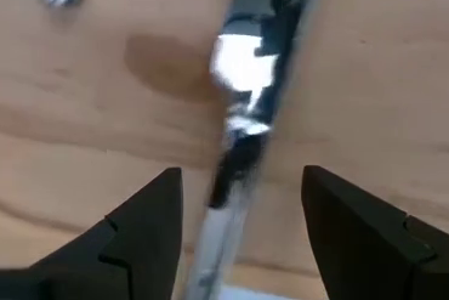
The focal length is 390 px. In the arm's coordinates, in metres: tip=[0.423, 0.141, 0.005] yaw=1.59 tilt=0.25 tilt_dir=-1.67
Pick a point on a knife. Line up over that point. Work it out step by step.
Knife: pixel (248, 102)
Spot straight below the gripper: (249, 178)
Error right in the picture ≈ -0.002 m
Error up in the picture ≈ 0.022 m
Picture right, in the arm's axes = (cos(yaw), sin(yaw)) = (cos(1.59), sin(1.59)) = (-0.019, 1.000)
Picture up, in the arm's axes = (-sin(yaw), cos(yaw)) = (-1.000, -0.019)
Move = error right * picture right + error up * picture up = -0.002 * (-0.019, 1.000) + 0.022 * (-1.000, -0.019) = (-0.022, -0.002) m
Target = tip + move = (0.423, 0.141) + (-0.022, -0.002) = (0.401, 0.139) m
Distance to move = sqrt((-0.022)^2 + (-0.002)^2) = 0.022 m
Lined up before the move (within 0.02 m)? 0.022 >= 0.02, so no
